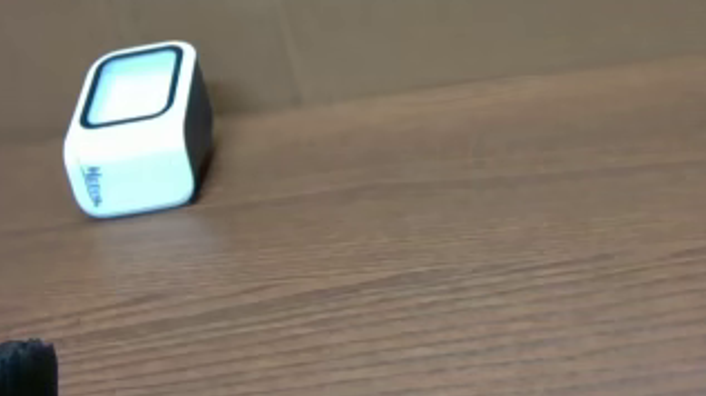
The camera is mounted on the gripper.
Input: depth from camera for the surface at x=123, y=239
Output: 516 millimetres.
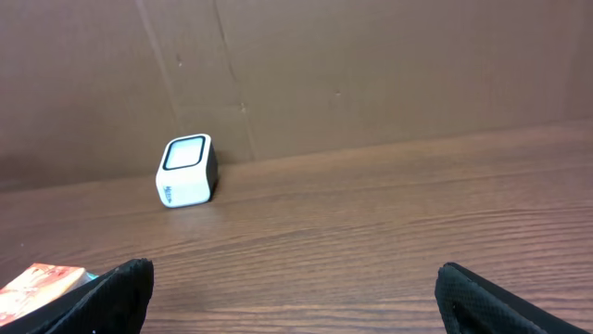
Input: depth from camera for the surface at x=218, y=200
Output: 525 millimetres.
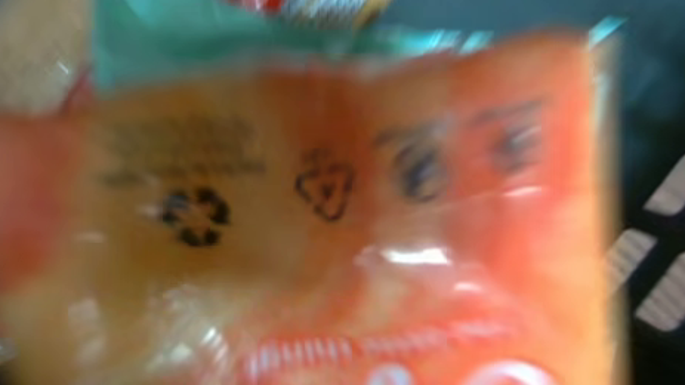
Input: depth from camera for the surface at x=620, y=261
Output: 168 millimetres.
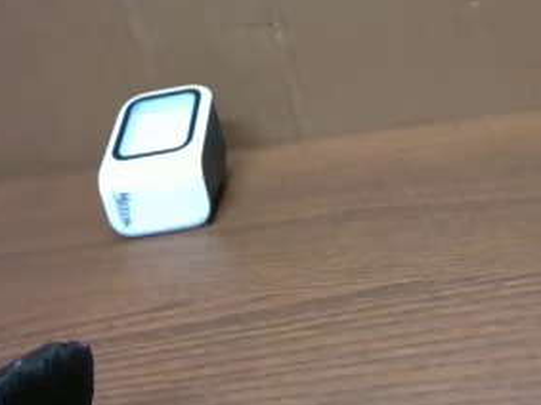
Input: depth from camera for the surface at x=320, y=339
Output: 384 millimetres.
